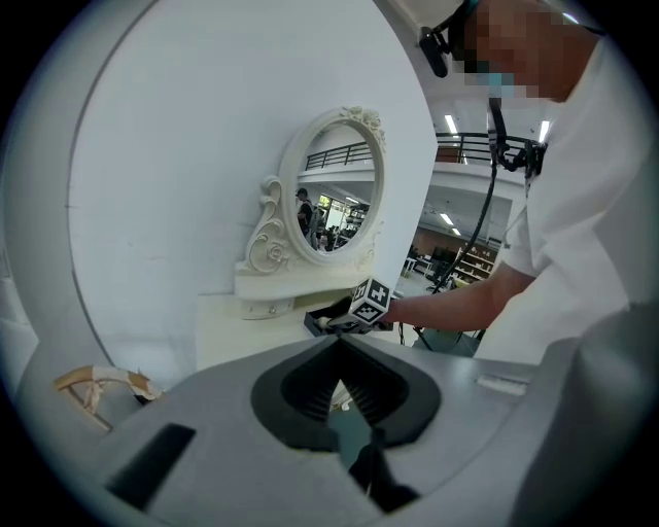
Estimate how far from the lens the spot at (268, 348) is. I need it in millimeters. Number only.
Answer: 369
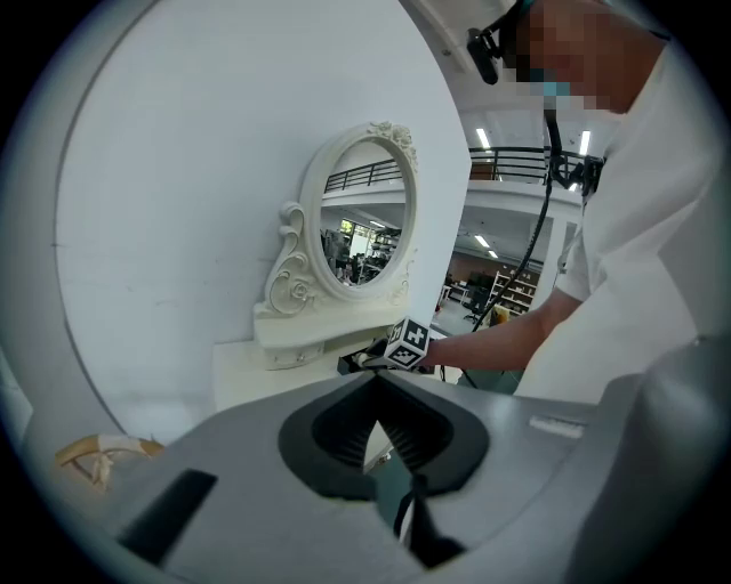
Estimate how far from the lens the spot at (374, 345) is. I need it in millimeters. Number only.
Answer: 480
